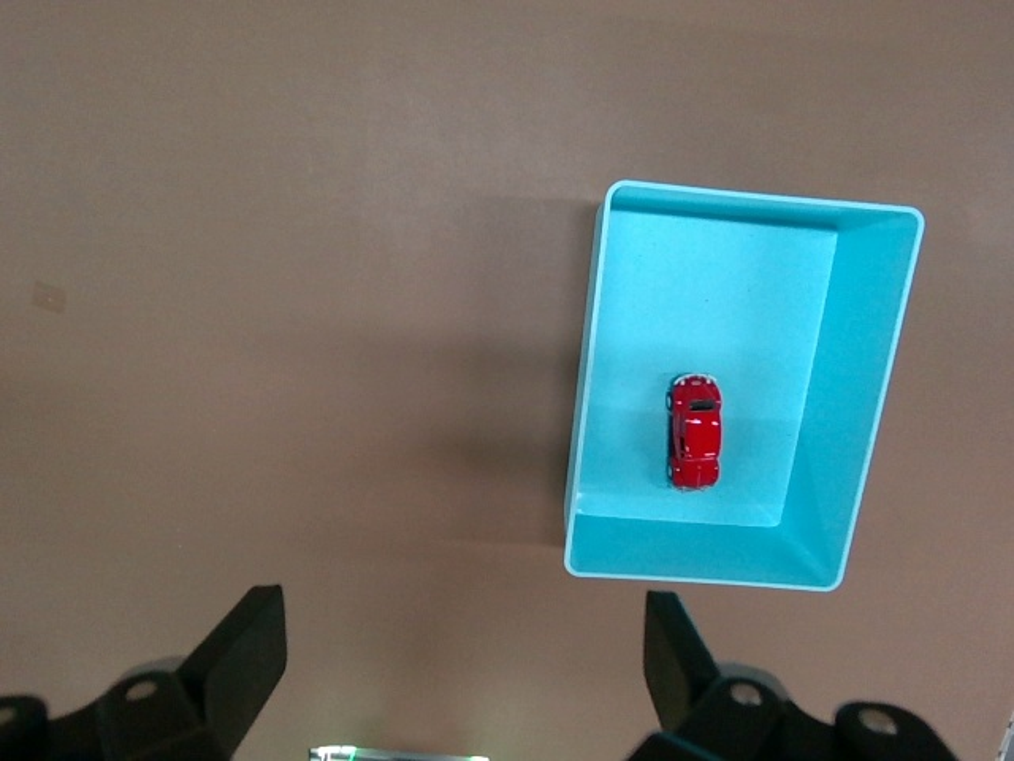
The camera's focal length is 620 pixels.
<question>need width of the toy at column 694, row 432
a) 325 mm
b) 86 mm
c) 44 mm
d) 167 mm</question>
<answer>c) 44 mm</answer>
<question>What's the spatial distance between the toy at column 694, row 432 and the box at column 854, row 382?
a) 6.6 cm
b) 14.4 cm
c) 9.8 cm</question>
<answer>b) 14.4 cm</answer>
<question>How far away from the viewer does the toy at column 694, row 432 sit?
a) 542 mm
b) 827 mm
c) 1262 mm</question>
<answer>a) 542 mm</answer>
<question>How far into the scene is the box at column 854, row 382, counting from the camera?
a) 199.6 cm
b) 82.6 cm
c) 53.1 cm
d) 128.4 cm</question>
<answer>c) 53.1 cm</answer>
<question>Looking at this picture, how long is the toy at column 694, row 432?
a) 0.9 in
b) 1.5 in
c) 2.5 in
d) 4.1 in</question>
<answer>d) 4.1 in</answer>
